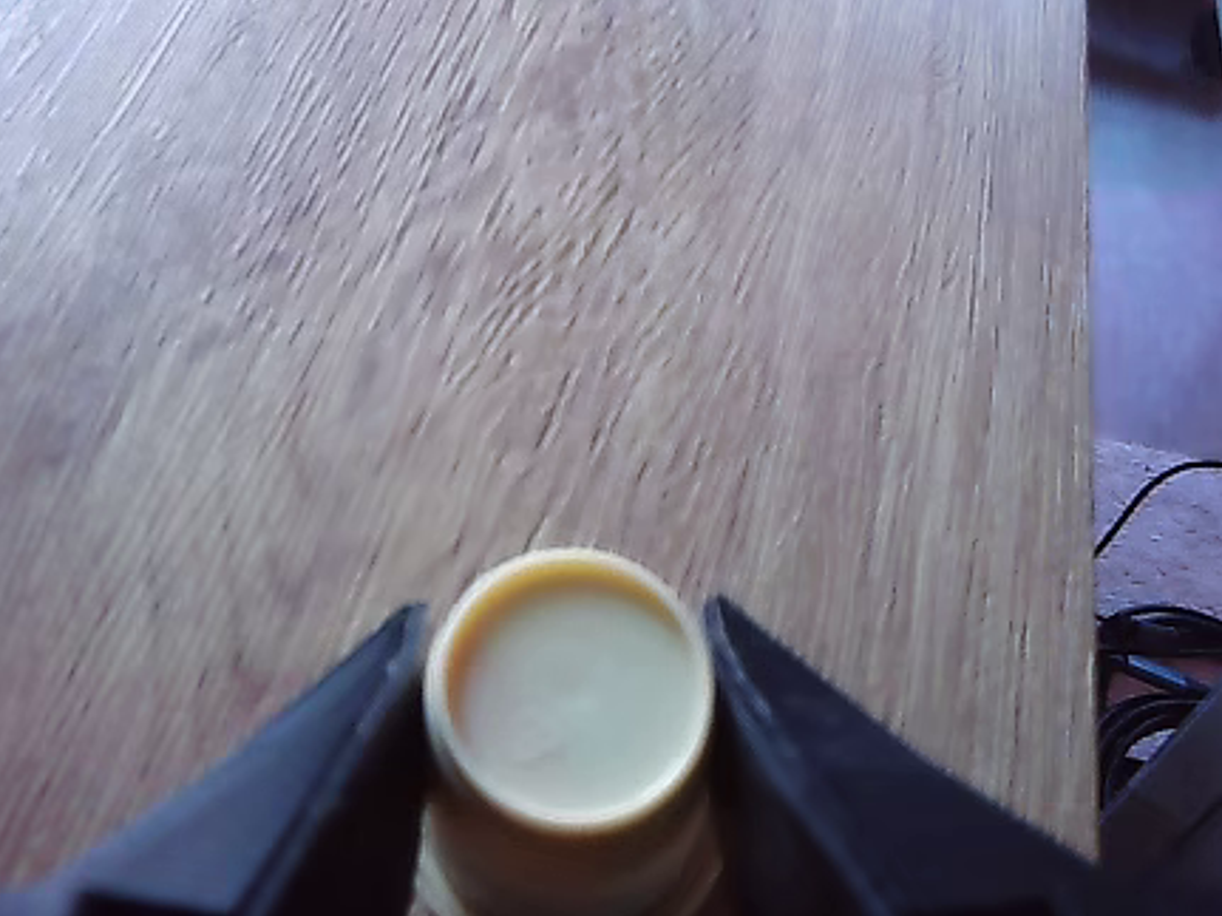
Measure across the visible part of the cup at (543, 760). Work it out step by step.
Physical span ≈ 2.2 cm
Edge pixels: (435, 760), (701, 760)
Span in the image = 701 - 435 = 266 px
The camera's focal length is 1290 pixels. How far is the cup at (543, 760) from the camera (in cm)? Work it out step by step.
Depth = focal length * physical span / span in the image = 1290 * 2.2 / 266 = 10.7 cm
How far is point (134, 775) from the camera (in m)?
0.140
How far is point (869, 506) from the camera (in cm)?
16.4
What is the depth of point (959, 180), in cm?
19.7
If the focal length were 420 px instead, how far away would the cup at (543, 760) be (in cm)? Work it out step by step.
Depth = focal length * physical span / span in the image = 420 * 2.2 / 266 = 3.5 cm
